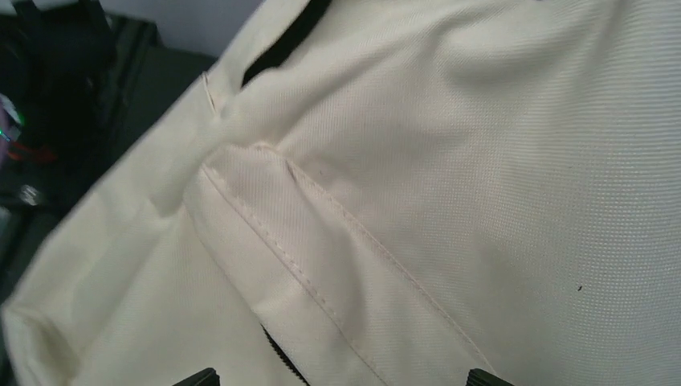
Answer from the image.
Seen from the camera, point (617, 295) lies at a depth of 11.6 cm.
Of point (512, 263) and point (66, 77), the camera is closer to point (512, 263).
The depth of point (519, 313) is 13.1 cm.
